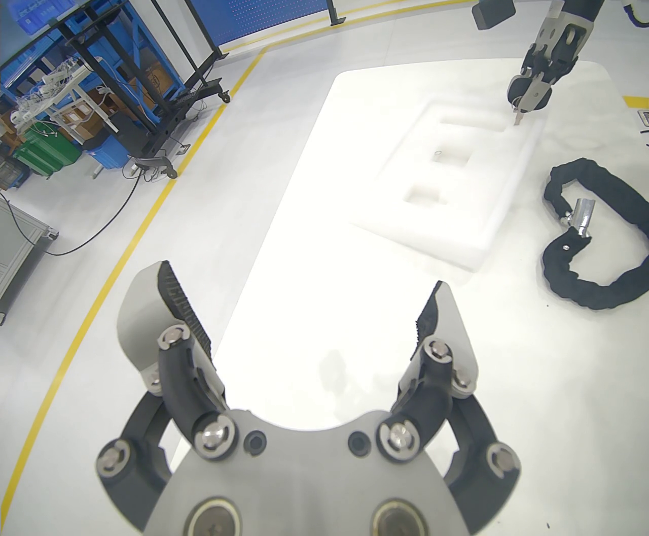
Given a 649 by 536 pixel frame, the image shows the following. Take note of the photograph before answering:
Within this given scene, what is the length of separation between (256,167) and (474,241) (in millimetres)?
1565

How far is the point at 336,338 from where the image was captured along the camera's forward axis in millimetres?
322

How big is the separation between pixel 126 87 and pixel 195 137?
77.8 cm

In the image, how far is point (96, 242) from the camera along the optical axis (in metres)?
1.85

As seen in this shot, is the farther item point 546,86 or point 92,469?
point 92,469

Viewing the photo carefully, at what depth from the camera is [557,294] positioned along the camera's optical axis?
0.879ft

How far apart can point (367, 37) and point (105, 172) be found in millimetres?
2888

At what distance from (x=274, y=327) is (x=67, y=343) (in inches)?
73.74

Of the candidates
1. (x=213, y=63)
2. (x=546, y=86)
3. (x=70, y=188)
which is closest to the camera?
(x=546, y=86)

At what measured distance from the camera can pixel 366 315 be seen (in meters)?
0.33

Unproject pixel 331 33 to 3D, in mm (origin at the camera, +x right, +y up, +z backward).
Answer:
(217, 2391, -2294)

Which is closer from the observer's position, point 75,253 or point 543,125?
point 543,125

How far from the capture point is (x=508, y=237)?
32.2 cm

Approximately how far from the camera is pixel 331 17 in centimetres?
232.0

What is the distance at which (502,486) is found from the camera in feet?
0.19

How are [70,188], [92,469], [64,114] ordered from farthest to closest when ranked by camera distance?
[70,188], [64,114], [92,469]

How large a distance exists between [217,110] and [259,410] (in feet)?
8.91

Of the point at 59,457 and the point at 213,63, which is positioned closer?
the point at 59,457

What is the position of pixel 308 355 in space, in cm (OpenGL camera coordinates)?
(-0.3, -11.0, -32.2)

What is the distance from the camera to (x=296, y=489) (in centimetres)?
5.4

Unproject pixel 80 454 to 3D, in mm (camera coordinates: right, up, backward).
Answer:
(-1125, -891, -1070)

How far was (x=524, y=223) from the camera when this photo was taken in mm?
325

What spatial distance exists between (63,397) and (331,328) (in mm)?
1814
